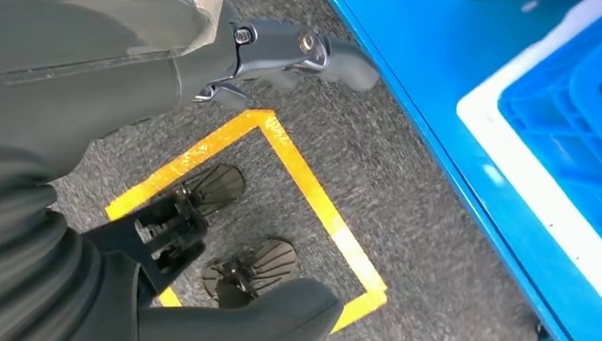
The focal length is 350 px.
Less than 200 centimetres between the lens and pixel (398, 261)? Format: JSON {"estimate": true}
distance from camera to pixel (271, 226) in cm? Format: JSON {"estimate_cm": 71.4}
distance from pixel (345, 277) to pixel (271, 226) in cm? Format: JSON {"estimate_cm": 18.8}
Along the viewing direction, how far away is pixel (353, 284) in cm? Format: JSON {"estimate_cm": 72.5}
Say whether pixel (287, 233) is located less than 200 centimetres from the camera that shot this. Format: JSON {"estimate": true}
